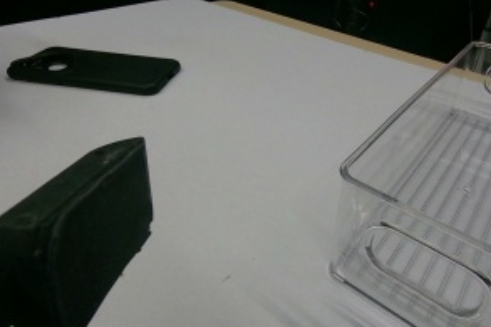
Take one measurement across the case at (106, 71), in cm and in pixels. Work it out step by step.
Actual size ≈ 16.9 cm
Edge pixels: (13, 61), (171, 78)
Apparent size = sqrt((171 - 13)^2 + (78 - 61)^2) = 159 px
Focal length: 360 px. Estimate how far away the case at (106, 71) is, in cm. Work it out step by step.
Distance from the camera = focal length * actual size / apparent size = 360 * 16.9 / 159 = 38.3 cm
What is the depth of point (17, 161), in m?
0.27
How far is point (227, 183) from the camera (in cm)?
26.5
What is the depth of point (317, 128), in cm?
33.4
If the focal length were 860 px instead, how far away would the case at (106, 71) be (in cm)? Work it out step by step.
Distance from the camera = focal length * actual size / apparent size = 860 * 16.9 / 159 = 91.4 cm
